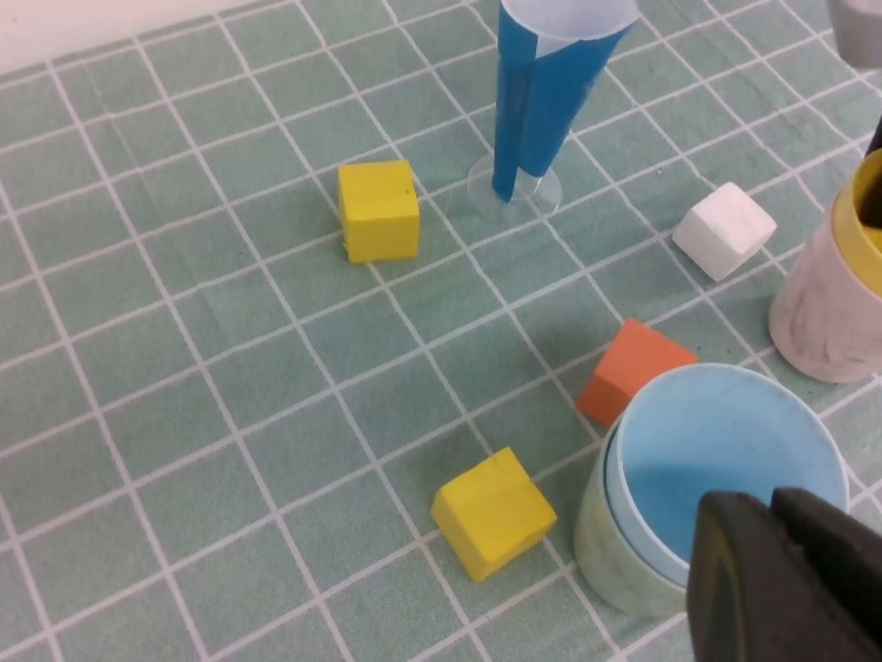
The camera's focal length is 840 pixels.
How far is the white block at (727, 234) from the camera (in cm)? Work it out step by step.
Actual span ≈ 4.1 cm
Endpoints: (697, 204), (750, 257)
Span in pixels = √((750 − 697)² + (257 − 204)²) = 75 px
Depth = focal length × actual span / span in pixels = 840 × 4.1 / 75 = 45.9 cm
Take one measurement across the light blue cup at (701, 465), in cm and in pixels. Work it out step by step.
Actual span ≈ 7.5 cm
Endpoints: (611, 509), (813, 413)
Span in pixels = √((813 − 611)² + (509 − 413)²) = 224 px
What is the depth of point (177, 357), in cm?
41.6
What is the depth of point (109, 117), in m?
0.496
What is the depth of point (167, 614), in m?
0.352
